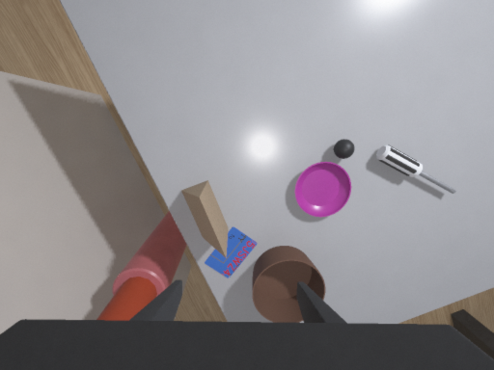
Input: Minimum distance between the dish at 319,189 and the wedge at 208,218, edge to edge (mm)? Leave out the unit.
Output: 123
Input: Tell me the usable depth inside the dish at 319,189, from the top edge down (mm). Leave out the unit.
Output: 13
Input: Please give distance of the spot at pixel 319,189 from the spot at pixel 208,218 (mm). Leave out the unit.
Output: 200
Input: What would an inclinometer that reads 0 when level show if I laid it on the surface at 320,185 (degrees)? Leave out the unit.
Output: 0
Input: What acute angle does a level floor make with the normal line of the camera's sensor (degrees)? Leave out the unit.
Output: 77
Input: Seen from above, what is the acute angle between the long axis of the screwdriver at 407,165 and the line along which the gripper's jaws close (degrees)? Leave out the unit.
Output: 25
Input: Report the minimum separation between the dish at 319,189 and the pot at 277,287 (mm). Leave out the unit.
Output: 66
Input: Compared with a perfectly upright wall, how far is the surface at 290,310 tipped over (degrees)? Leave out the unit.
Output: 5
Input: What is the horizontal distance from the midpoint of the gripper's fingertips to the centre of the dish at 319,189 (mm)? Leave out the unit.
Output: 140
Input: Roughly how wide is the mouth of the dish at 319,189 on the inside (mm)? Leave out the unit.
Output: 88
